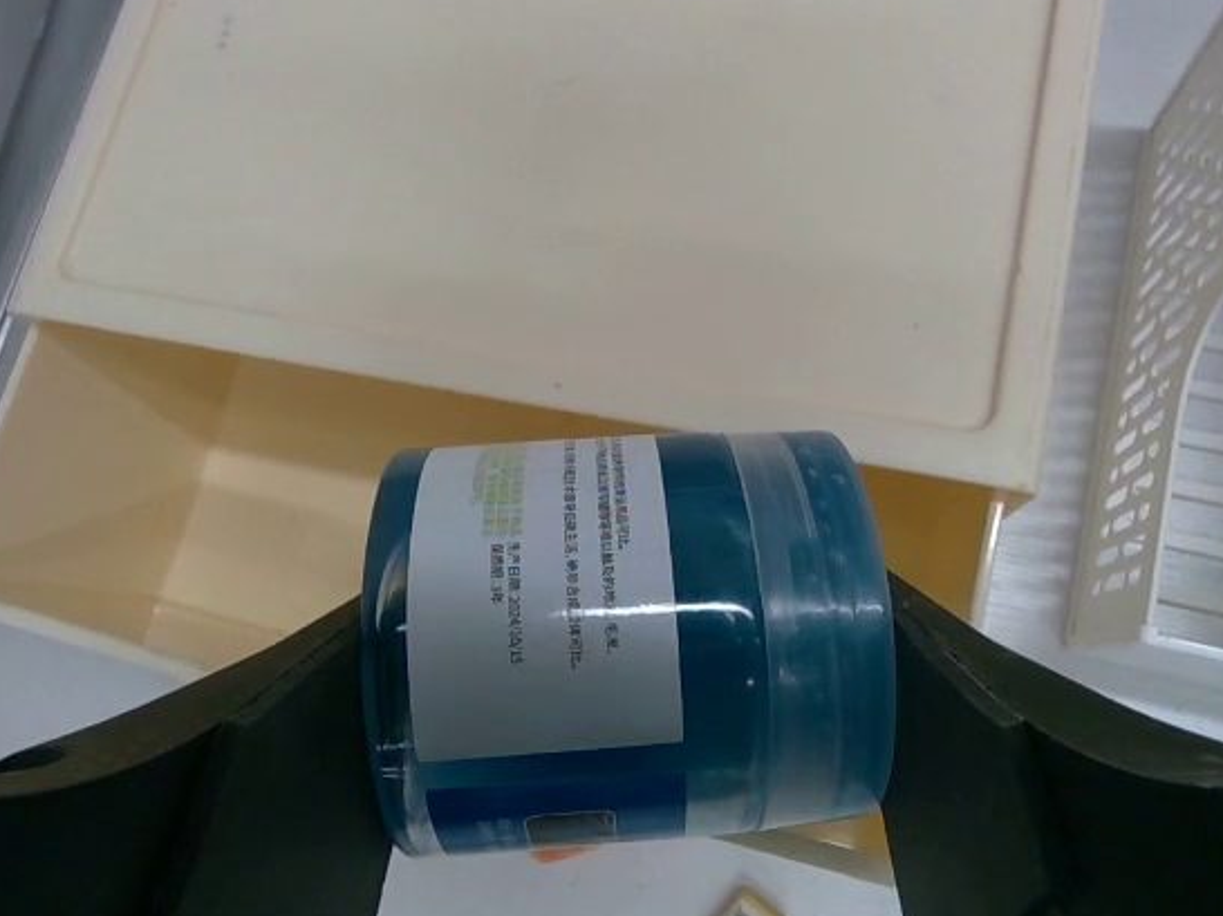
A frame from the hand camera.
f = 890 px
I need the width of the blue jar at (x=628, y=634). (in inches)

I'd say 2.6 in.

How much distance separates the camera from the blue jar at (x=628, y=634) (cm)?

Close to 10.6 cm.

